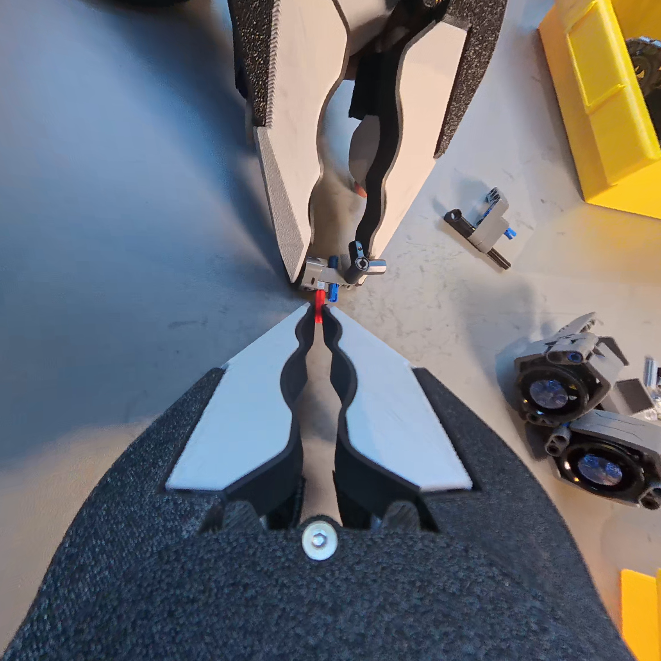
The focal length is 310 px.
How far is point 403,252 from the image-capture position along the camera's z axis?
0.187 meters

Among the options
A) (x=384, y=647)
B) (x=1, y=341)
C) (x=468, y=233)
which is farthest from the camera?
(x=468, y=233)

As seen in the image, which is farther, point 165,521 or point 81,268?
point 81,268

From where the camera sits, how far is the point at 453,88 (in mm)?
126

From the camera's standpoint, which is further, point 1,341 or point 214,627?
point 1,341

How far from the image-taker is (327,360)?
154mm

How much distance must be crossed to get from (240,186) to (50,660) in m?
0.167

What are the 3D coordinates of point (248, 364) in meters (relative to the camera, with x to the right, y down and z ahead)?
(-0.025, 0.011, 0.096)

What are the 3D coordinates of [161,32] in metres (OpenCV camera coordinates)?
(-0.088, -0.154, 0.165)

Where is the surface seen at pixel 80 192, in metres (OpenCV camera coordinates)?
(-0.107, -0.058, 0.132)

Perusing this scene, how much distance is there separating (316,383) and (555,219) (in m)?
0.230

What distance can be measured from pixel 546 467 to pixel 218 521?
0.652 ft

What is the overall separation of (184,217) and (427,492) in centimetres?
14.7

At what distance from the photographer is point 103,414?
0.116 m

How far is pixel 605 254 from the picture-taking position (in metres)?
0.258

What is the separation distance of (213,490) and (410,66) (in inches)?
5.83

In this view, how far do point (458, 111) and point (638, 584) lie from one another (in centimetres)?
25.8

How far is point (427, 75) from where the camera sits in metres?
0.120

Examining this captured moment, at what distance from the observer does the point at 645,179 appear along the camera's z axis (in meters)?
0.231

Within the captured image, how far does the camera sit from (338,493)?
0.456 ft

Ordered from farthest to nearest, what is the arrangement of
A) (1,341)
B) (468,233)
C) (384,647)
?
1. (468,233)
2. (1,341)
3. (384,647)

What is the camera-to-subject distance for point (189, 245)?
143 millimetres

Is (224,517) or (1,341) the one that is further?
(1,341)
